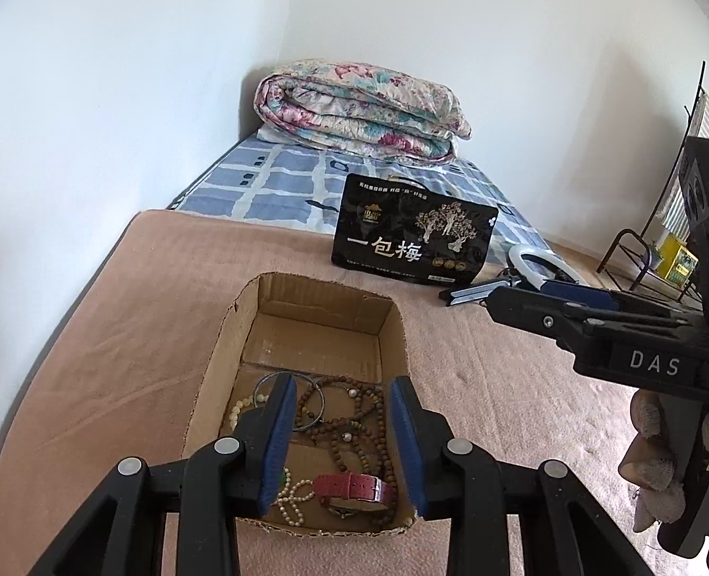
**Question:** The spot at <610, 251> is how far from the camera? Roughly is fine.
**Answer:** I'd say 1615 mm.

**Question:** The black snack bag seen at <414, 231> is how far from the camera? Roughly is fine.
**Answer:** I'd say 477 mm.

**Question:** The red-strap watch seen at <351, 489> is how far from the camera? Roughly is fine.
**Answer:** I'd say 200 mm.

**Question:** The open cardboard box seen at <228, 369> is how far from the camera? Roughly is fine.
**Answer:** I'd say 293 mm.

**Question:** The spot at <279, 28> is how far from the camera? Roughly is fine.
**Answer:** I'd say 1051 mm.

